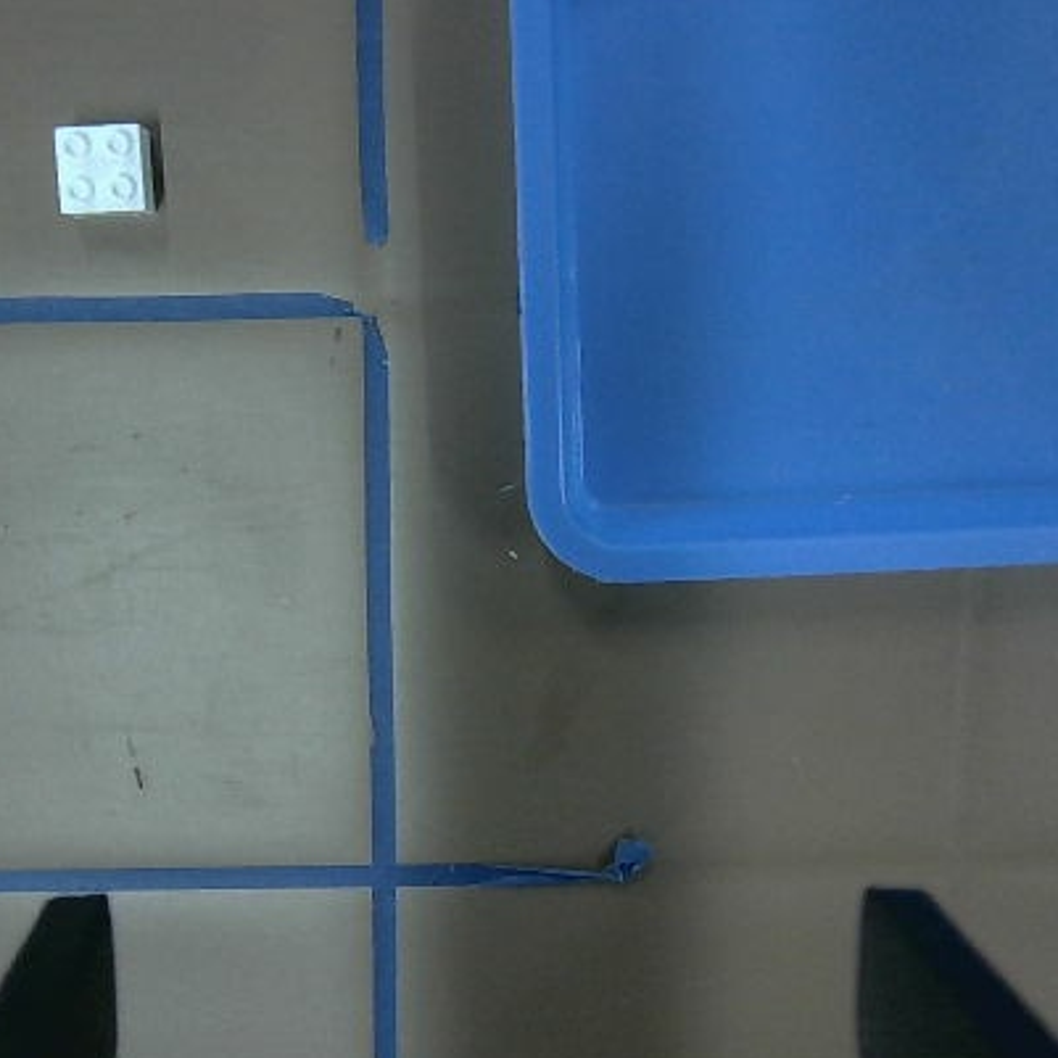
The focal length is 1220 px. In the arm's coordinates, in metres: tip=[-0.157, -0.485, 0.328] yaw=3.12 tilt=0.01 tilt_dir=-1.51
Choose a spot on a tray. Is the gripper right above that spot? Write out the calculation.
Tray: at (874, 104)
Where the gripper would land: (435, 521)
Offset right in the image ≈ 0.170 m
Offset up in the image ≈ 0.160 m
Image right, in the arm's axes = (cos(yaw), sin(yaw)) = (cos(3.12), sin(3.12)) = (-1.000, 0.022)
Image up, in the arm's axes = (-sin(yaw), cos(yaw)) = (-0.022, -1.000)
Move = offset right · image right + offset up · image up = 0.170 · (-1.000, 0.022) + 0.160 · (-0.022, -1.000) = (-0.174, -0.156) m
Goal = tip + move = (-0.157, -0.485) + (-0.174, -0.156) = (-0.331, -0.641) m
Distance to move = √((-0.174)² + (-0.156)²) = 0.234 m
Lined up (within 0.02 m)? 0.234 ≥ 0.02, so no
